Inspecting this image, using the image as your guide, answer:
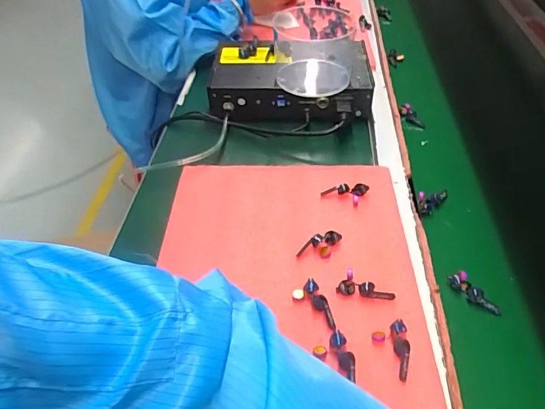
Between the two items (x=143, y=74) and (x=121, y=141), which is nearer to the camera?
(x=143, y=74)

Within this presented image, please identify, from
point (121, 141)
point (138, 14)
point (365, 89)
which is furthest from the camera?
point (121, 141)

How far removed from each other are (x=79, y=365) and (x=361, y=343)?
0.23 metres

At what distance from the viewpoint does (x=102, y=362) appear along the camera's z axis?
24.0 centimetres

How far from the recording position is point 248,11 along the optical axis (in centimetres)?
82.3

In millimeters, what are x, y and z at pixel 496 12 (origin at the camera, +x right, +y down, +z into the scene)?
(618, -530, 1142)

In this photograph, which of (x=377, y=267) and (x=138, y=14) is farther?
(x=138, y=14)

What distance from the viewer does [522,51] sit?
118.7 cm

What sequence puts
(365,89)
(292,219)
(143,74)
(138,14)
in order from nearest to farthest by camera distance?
(292,219), (365,89), (138,14), (143,74)

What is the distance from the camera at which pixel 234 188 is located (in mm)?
535

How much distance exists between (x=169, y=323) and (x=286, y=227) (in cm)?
24.4

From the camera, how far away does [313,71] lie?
24.69 inches

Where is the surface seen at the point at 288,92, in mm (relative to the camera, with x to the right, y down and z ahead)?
(23, -154, 592)

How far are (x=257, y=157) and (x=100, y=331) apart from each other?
0.39m

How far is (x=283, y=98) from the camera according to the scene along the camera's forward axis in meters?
0.61

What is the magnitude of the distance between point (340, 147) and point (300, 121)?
74 mm

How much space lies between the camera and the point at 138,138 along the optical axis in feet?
3.00

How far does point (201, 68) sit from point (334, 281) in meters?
0.49

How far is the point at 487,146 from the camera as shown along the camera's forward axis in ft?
4.18

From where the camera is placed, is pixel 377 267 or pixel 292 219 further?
pixel 292 219

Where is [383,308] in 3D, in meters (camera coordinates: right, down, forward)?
(0.104, 0.098, 0.398)

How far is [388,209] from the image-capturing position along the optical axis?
1.608 ft

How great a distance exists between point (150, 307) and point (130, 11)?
23.06 inches
